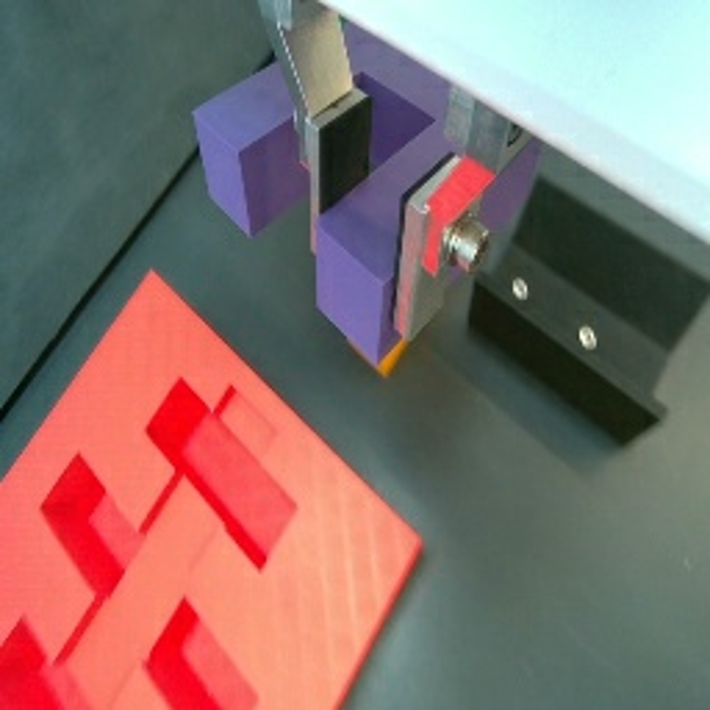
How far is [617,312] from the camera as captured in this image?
0.296m

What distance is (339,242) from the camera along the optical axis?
0.130 m

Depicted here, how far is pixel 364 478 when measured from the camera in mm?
299

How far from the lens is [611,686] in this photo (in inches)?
9.61

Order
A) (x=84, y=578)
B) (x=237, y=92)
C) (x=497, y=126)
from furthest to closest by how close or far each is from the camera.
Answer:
(x=84, y=578) > (x=237, y=92) > (x=497, y=126)

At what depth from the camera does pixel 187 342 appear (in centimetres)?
28.7

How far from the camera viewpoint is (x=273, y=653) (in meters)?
0.226

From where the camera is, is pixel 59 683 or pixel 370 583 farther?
pixel 59 683

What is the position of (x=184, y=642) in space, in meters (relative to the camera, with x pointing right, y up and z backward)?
(-0.105, -0.137, -0.278)

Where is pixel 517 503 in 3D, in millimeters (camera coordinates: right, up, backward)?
(110, -70, -279)

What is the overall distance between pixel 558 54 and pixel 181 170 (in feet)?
1.338

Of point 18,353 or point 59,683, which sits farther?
point 18,353

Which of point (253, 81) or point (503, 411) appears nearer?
point (253, 81)

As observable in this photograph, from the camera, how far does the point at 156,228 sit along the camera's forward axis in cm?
39.1

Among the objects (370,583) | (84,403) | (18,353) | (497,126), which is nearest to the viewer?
(497,126)

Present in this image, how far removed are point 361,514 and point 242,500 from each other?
101 millimetres

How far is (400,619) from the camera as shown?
270 mm

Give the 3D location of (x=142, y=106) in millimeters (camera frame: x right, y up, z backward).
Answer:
(-177, 164, -375)

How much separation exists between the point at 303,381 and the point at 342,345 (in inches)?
1.40

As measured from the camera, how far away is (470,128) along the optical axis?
0.328 ft

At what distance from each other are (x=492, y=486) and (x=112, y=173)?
1.178 feet

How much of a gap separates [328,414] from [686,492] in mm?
231
